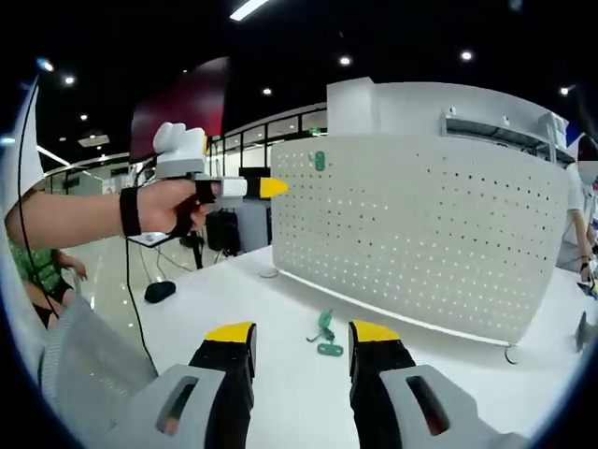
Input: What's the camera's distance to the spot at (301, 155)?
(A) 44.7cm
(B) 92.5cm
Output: A
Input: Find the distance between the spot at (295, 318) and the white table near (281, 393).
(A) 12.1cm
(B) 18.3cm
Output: B
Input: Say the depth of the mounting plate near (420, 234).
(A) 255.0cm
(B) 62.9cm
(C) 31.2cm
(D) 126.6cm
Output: C
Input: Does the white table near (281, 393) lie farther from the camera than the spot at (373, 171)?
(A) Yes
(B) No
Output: B
